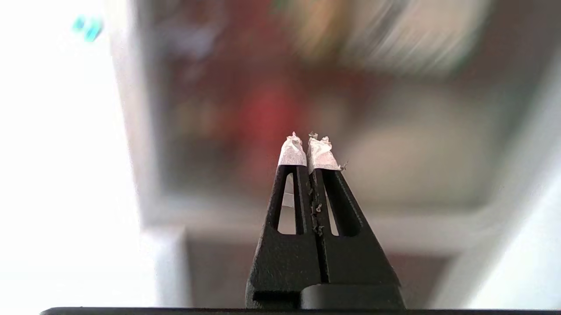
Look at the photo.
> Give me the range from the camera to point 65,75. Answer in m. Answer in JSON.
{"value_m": 0.644}
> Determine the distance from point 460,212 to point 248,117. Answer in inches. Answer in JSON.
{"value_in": 16.3}
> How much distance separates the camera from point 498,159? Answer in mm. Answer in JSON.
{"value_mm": 465}
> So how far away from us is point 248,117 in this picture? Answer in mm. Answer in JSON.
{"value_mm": 453}
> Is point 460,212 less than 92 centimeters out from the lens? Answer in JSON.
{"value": true}
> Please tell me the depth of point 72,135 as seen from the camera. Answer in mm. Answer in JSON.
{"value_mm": 714}
